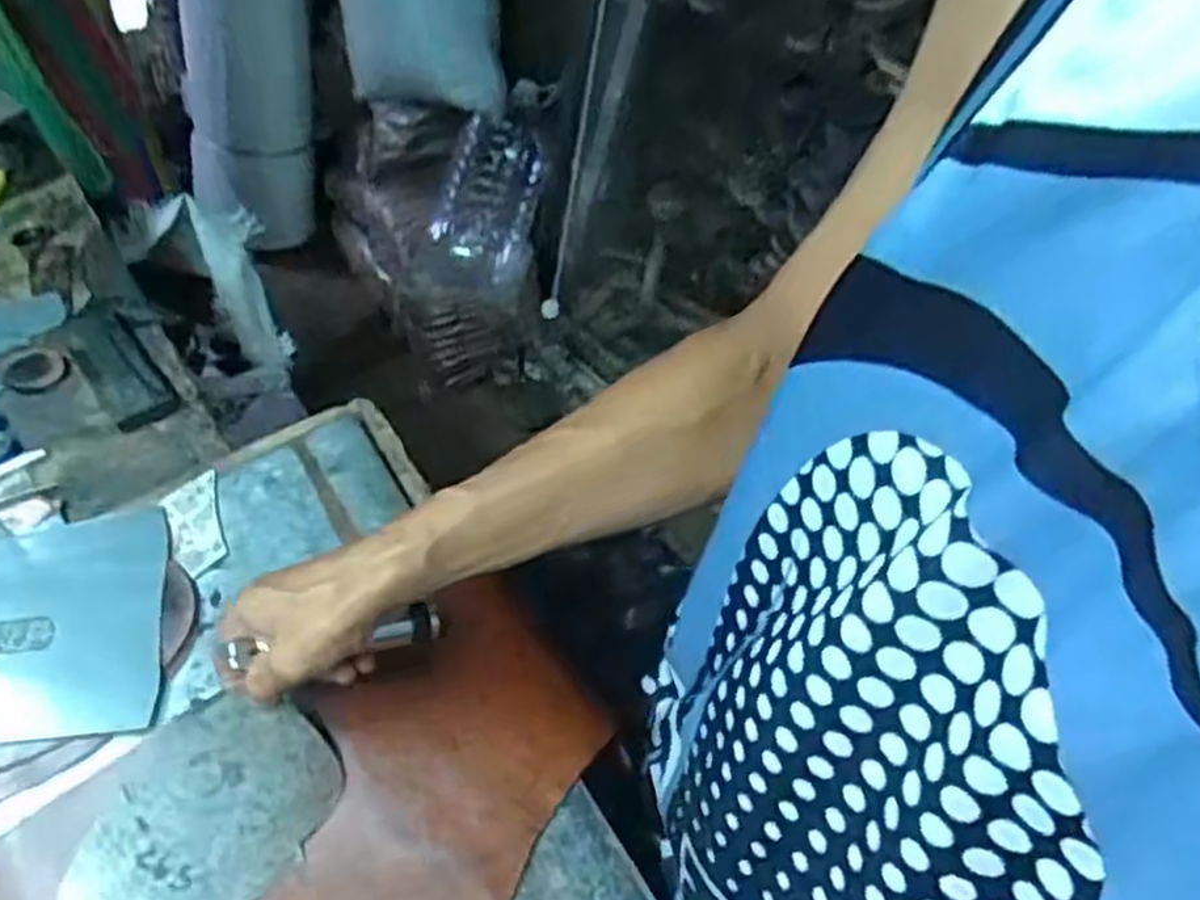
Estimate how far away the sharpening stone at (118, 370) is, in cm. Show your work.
Endpoints: (81, 314), (156, 422)
Real span ≈ 11.6 cm
Span in the image = √((156 - 81)² + (422 - 314)²) = 131 px
Focal length ≈ 930 px
Depth = focal length · real span / span in the image = 930 · 11.6 / 131 = 82.4 cm
